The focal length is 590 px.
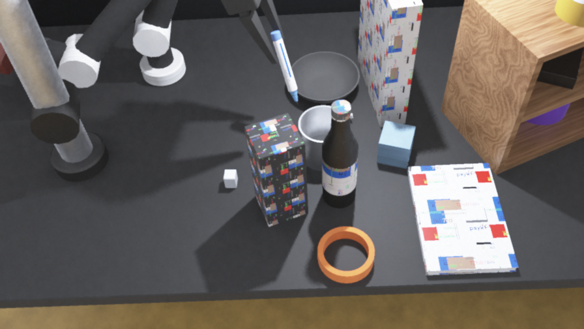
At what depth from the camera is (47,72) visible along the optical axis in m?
0.951

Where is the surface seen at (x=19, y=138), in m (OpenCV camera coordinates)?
(-0.556, -0.052, 1.204)

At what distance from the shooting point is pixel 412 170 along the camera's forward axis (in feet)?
3.566

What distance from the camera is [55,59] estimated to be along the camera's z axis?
3.762 ft

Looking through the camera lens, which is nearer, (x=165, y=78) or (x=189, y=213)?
(x=189, y=213)

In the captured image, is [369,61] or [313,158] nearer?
[313,158]

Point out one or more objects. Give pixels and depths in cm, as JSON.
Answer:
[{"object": "box", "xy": [388, 54], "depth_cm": 102.6}, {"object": "bottle", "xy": [339, 158], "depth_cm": 95.1}, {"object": "bowl", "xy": [325, 76], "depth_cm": 126.7}]

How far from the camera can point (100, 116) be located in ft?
4.041

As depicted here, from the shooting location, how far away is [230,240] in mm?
1030

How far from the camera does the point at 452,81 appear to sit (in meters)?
1.114

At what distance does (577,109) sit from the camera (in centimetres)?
116.2

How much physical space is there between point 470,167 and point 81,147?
28.33 inches

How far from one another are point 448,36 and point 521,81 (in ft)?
1.441

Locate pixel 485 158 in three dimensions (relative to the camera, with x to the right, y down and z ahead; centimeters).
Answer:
(36.2, -1.0, 110.4)

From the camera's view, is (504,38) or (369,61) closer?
(504,38)

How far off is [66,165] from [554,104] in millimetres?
878

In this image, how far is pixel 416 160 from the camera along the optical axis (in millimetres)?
1119

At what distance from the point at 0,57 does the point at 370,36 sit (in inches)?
28.21
